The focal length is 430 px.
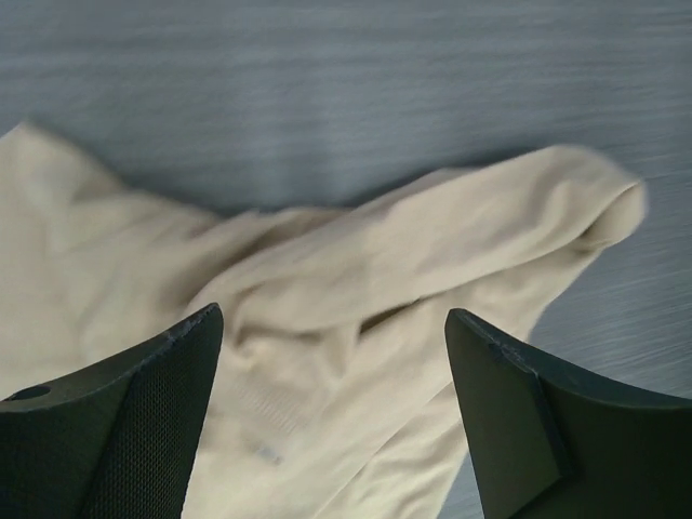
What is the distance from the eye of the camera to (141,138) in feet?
0.731

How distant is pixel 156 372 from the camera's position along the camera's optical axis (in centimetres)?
9.5

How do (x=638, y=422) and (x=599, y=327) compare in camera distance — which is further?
(x=599, y=327)

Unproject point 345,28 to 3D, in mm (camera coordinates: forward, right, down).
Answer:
(241, -1, -133)

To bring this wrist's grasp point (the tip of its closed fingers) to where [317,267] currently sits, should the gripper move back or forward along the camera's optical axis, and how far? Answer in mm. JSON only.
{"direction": "forward", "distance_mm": 75}

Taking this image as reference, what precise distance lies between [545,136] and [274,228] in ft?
0.647

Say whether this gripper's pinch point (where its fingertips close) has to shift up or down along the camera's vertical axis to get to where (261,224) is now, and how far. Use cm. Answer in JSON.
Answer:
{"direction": "up", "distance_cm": 4.0}

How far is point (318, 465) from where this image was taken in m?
0.291

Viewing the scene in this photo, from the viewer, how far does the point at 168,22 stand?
216mm

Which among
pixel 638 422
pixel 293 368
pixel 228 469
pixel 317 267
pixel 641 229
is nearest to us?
pixel 638 422

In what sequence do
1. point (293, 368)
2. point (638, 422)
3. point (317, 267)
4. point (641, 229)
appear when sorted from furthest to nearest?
point (641, 229) > point (293, 368) > point (317, 267) > point (638, 422)

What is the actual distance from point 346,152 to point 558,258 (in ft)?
0.504

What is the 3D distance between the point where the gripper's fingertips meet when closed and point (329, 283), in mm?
81

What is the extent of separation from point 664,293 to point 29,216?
1.495ft

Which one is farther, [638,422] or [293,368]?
[293,368]

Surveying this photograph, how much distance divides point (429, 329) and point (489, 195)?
94mm

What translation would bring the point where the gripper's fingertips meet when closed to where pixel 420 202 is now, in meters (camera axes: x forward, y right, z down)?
(0.087, 0.044, -0.051)

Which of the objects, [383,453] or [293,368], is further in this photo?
[383,453]

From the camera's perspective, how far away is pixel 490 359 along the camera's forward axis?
0.108 meters

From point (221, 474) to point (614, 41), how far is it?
1.291 ft

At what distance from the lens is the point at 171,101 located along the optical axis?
22.3cm

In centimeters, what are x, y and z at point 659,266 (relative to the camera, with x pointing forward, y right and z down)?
(34.7, 25.8, 0.4)

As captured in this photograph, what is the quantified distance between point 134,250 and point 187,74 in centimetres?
9.9

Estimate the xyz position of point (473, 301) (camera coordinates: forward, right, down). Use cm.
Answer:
(27.7, 8.2, 2.6)

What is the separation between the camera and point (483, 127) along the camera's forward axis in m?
0.277

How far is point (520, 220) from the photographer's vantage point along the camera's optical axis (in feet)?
0.820

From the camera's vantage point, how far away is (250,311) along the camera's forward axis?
0.221m
